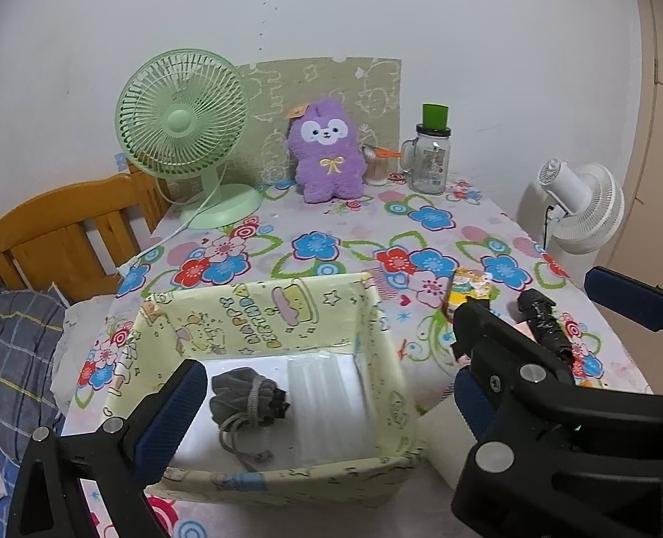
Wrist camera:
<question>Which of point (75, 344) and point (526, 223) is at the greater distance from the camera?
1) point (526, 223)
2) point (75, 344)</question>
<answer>1</answer>
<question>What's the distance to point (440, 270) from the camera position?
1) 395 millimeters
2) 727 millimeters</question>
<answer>1</answer>
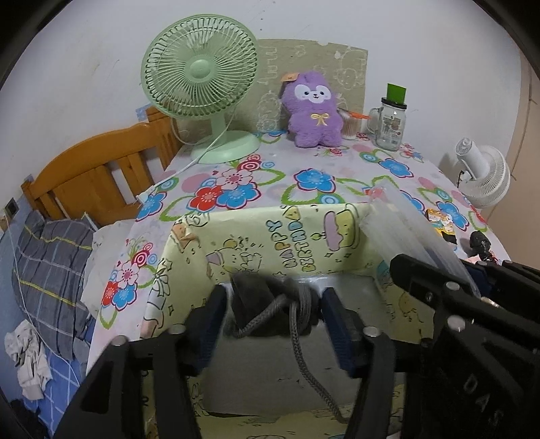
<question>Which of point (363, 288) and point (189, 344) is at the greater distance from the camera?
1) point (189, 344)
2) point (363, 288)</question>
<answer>2</answer>
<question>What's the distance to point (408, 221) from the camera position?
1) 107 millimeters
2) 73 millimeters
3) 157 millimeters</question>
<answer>1</answer>
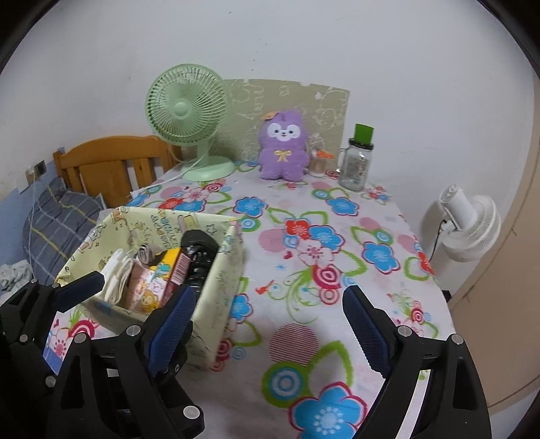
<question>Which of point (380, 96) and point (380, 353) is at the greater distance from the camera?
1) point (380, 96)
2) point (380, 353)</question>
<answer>1</answer>
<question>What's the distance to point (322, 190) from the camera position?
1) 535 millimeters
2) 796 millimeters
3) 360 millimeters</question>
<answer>1</answer>
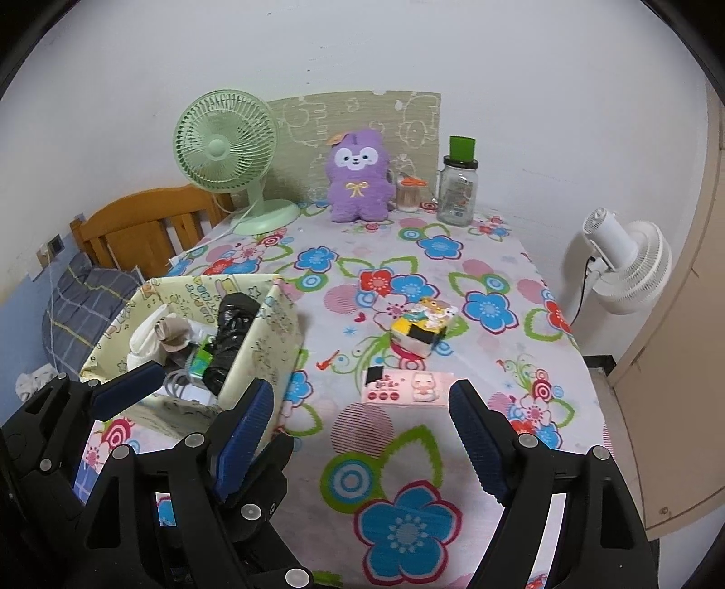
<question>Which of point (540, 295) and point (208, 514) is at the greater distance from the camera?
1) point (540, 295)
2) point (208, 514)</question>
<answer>1</answer>
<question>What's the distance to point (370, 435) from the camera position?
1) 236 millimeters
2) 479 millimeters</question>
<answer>1</answer>
